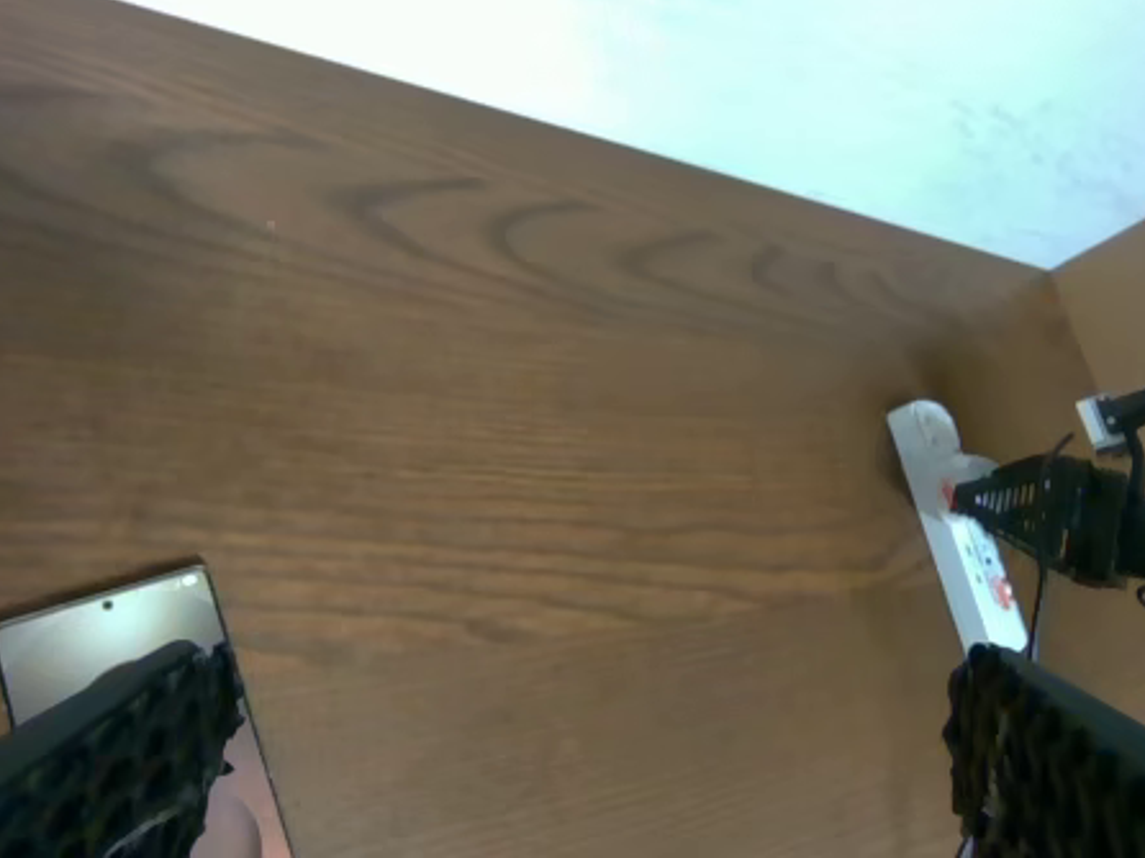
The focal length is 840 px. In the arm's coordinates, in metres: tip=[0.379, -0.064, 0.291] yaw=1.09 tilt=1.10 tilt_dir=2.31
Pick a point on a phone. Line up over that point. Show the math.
Phone: at (60, 643)
Where the gripper would land: (141, 818)
Offset right in the picture ≈ -0.044 m
Offset up in the picture ≈ 0.056 m
Picture right, in the arm's axes = (cos(yaw), sin(yaw)) = (cos(1.09), sin(1.09)) = (0.462, 0.887)
Picture up, in the arm's axes = (-sin(yaw), cos(yaw)) = (-0.887, 0.462)
Move = offset right × picture right + offset up × picture up = -0.044 × (0.462, 0.887) + 0.056 × (-0.887, 0.462) = (-0.070, -0.013) m
New position = tip + move = (0.379, -0.064) + (-0.070, -0.013) = (0.309, -0.077) m
Distance to move = √((-0.070)² + (-0.013)²) = 0.071 m
Lined up already (within 0.02 m)? 0.071 ≥ 0.02, so no
